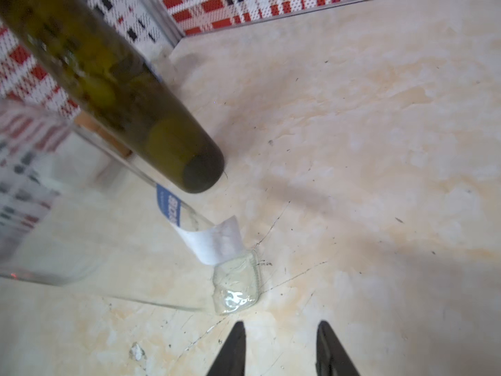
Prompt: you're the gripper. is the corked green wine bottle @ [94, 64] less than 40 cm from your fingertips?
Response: yes

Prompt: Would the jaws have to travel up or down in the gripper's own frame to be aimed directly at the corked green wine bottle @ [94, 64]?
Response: up

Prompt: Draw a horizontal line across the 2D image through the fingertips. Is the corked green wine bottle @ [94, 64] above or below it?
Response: above

